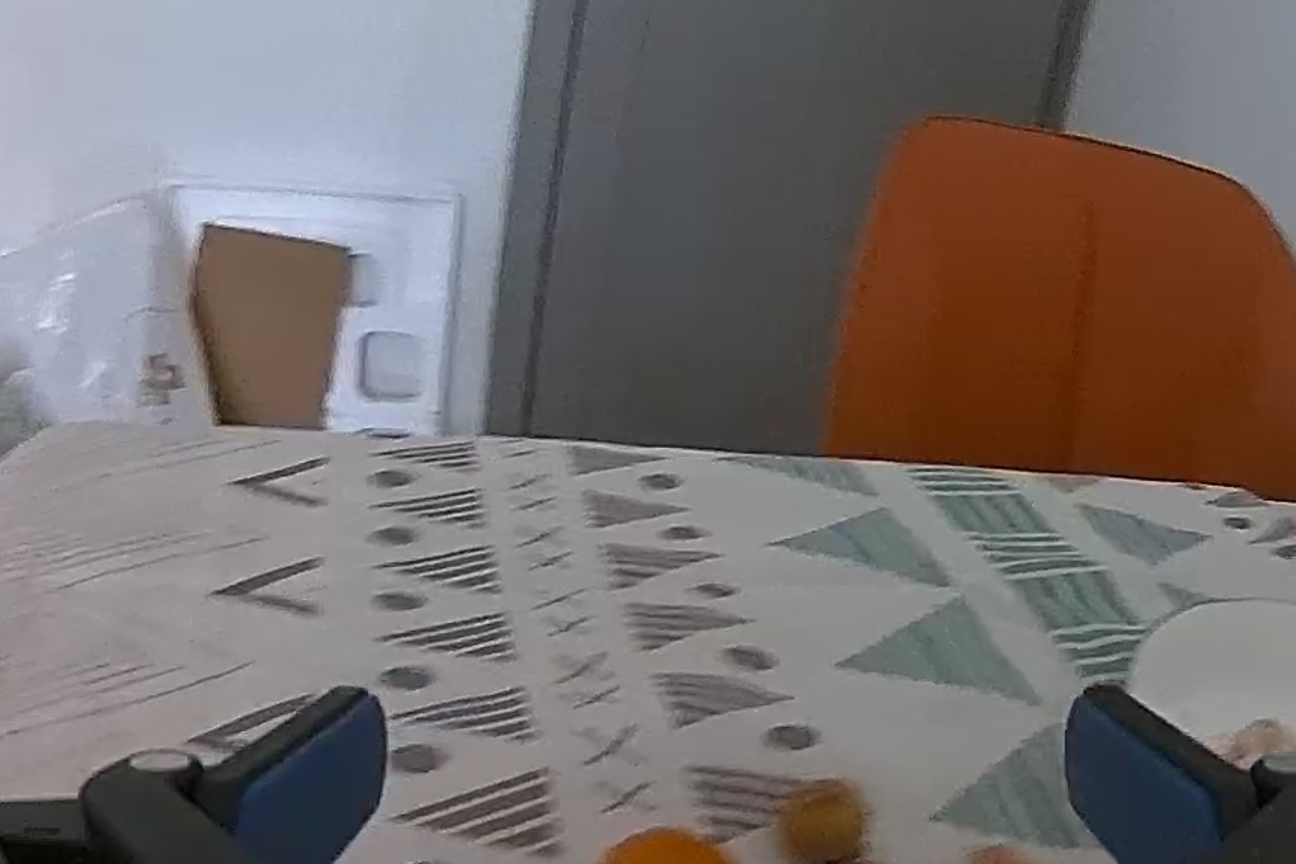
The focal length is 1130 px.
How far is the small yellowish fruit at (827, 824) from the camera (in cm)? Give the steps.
True span ≈ 2.8 cm
Endpoints: (774, 824), (866, 824)
Span in pixels = 866 - 774 = 92 px
Depth = focal length * true span / span in pixels = 1130 * 2.8 / 92 = 34.4 cm
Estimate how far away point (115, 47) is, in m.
1.422
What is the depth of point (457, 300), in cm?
171.5
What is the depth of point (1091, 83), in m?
1.716
